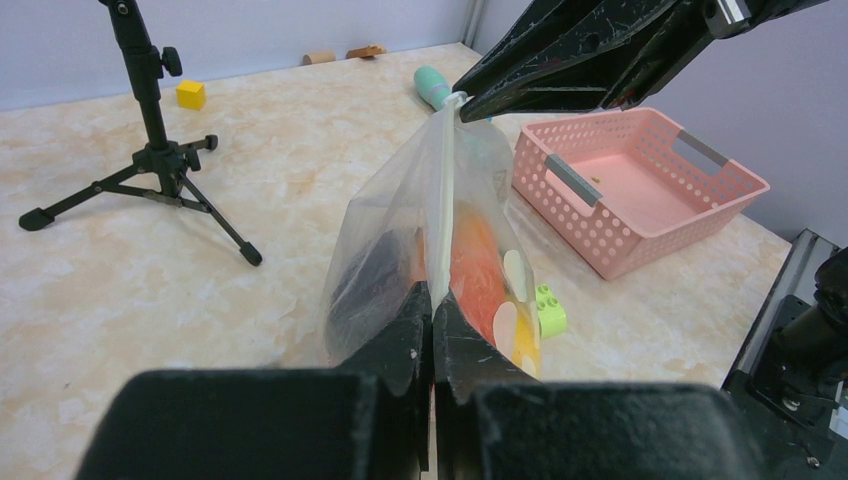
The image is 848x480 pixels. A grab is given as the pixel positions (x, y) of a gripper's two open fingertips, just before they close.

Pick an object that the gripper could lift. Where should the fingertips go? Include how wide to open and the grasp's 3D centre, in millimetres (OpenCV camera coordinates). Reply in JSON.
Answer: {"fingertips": [[173, 96], [211, 103]], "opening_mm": 47, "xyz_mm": [-306, -179, 550]}

